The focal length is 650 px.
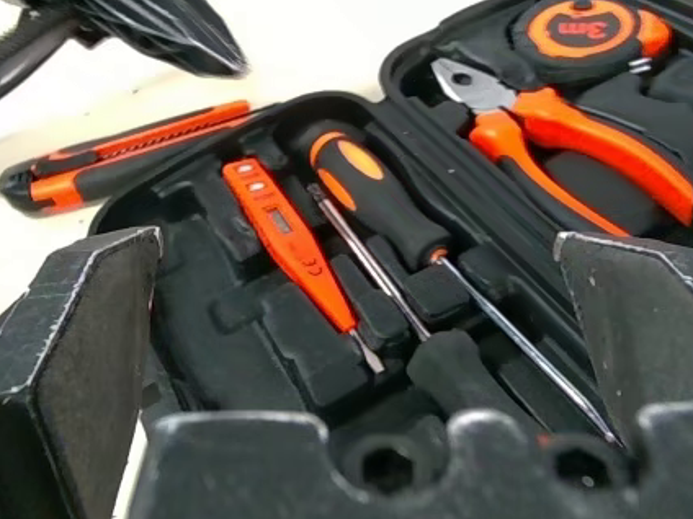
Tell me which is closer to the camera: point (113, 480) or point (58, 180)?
point (113, 480)

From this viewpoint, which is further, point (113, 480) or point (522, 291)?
point (522, 291)

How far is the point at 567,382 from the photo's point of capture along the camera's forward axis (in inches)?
7.91

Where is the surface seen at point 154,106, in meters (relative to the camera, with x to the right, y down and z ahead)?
(-0.109, -0.087, 0.360)

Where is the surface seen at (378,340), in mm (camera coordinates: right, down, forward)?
(10, 27, 217)

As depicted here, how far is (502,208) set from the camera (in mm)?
240

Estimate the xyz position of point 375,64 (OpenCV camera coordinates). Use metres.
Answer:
(0.015, -0.105, 0.345)

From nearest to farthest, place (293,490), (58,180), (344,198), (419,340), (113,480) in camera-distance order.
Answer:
(293,490), (113,480), (419,340), (344,198), (58,180)

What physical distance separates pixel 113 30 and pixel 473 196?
15.8cm

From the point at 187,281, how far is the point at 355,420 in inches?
3.82

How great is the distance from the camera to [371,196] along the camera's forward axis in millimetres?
256

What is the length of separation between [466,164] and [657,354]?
182mm

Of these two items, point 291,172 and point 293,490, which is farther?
point 291,172

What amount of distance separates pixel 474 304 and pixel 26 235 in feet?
0.726

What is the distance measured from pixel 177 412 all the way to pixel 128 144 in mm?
171

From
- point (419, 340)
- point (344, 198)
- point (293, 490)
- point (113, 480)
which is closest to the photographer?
point (293, 490)

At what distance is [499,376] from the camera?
21.2 centimetres

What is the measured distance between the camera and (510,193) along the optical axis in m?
0.240

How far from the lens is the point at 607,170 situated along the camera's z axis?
0.249 m

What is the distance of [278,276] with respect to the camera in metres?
0.259

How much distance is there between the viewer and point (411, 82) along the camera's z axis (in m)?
0.309

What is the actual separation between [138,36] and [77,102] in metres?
0.151

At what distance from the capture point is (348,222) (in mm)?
263
